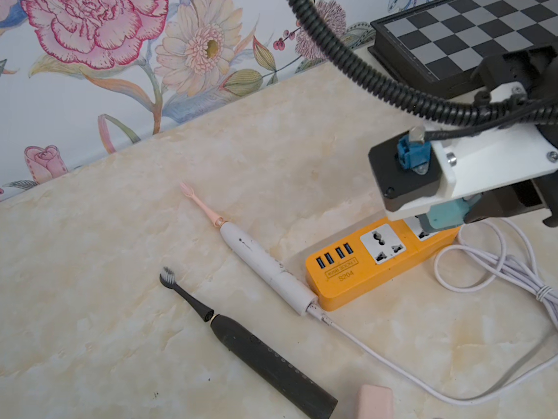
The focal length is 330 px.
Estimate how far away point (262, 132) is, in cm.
45.7
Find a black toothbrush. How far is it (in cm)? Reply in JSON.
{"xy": [304, 393], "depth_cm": 27.6}
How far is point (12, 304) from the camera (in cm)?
36.7
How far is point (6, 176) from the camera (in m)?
0.452
